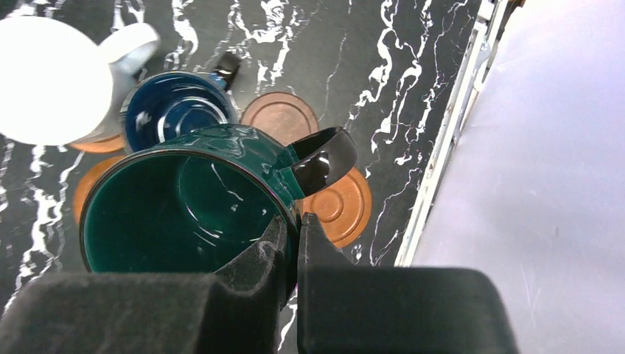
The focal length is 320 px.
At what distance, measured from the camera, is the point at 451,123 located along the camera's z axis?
0.420 m

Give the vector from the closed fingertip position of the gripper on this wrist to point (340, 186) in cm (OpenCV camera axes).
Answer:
(4.1, -1.1, 23.0)

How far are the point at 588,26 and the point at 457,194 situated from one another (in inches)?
8.66

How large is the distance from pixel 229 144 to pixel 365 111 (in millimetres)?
282

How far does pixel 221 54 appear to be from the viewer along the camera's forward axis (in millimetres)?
337

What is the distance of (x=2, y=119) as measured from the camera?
22.0cm

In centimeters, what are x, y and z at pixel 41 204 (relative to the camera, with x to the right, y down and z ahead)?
(-27.2, 2.4, 31.6)

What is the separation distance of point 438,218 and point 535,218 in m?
0.143

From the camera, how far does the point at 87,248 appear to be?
122mm

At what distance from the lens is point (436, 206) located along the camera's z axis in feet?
1.503

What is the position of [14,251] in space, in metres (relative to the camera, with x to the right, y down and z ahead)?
(-0.299, 0.071, 0.316)

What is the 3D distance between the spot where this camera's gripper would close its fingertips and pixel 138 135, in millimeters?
182

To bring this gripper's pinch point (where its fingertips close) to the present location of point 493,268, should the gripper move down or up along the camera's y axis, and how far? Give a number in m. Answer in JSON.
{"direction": "down", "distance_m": 0.076}

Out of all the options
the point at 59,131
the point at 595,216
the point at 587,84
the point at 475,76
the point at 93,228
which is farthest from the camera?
the point at 475,76

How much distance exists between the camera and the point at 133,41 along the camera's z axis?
24.4 centimetres

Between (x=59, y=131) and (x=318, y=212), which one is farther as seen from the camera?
(x=318, y=212)

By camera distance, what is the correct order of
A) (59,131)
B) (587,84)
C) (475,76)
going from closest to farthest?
(59,131), (587,84), (475,76)

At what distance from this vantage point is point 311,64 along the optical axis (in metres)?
0.360

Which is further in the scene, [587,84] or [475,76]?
[475,76]

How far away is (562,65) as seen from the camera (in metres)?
0.331

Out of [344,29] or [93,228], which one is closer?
[93,228]

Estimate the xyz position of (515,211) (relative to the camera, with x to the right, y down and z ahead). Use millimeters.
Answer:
(213, 33, 333)

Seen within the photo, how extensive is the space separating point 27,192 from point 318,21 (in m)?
0.348

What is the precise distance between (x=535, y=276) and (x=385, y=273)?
1.105ft

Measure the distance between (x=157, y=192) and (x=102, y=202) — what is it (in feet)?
0.102

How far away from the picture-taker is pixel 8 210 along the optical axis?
311 millimetres

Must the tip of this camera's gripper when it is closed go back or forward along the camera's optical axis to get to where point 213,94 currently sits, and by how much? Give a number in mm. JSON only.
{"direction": "forward", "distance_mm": 123}
